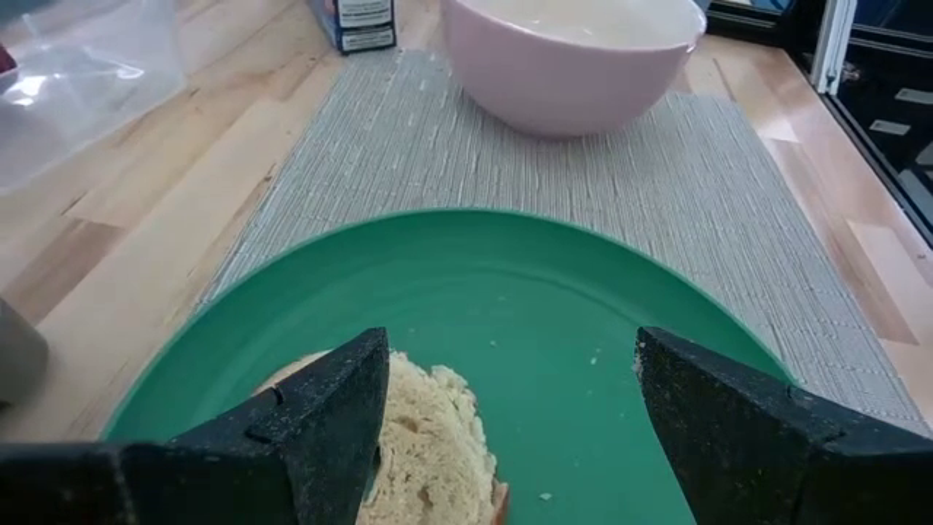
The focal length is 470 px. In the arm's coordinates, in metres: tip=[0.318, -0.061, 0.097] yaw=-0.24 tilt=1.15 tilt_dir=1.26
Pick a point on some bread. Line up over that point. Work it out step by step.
Bread: pixel (430, 436)
Spot straight below the gripper: (468, 468)
Error right in the picture ≈ -0.013 m
Error up in the picture ≈ 0.010 m
Picture right, in the arm's axes = (cos(yaw), sin(yaw)) = (cos(-0.24), sin(-0.24)) = (0.971, -0.238)
Picture up, in the arm's axes = (-sin(yaw), cos(yaw)) = (0.238, 0.971)
Move = error right × picture right + error up × picture up = -0.013 × (0.971, -0.238) + 0.010 × (0.238, 0.971) = (-0.010, 0.013) m
Target = tip + move = (0.318, -0.061) + (-0.010, 0.013) = (0.308, -0.048) m
Length of the move = √((-0.010)² + 0.013²) = 0.016 m
Lined up before the move (within 0.02 m)? 0.016 < 0.02, so yes
